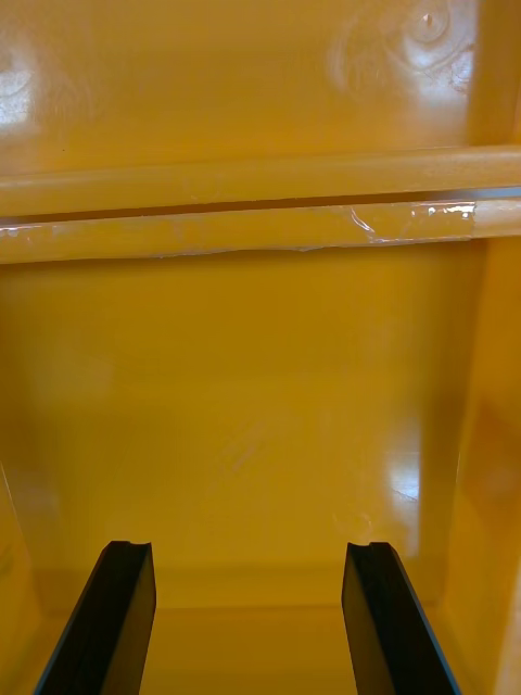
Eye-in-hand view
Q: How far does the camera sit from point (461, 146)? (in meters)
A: 0.216 m.
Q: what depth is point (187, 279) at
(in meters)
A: 0.238 m.
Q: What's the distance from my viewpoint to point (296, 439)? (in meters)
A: 0.271 m.
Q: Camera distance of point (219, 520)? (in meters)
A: 0.293 m.
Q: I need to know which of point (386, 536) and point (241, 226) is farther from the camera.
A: Point (386, 536).
